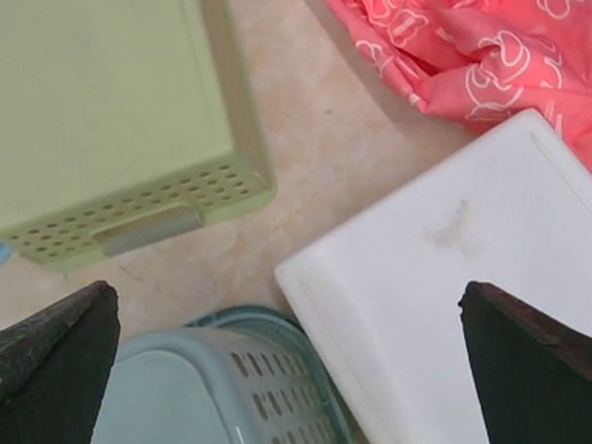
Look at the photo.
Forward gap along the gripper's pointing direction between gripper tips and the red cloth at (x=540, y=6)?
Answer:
26.7 centimeters
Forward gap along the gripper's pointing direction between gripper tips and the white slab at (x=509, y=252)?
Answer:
12.4 centimeters
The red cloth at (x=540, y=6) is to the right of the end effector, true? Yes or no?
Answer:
yes
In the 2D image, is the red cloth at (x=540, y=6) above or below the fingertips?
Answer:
above
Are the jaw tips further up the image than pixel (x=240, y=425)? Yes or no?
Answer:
yes
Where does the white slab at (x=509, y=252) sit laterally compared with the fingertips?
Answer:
right: 12.0 centimeters
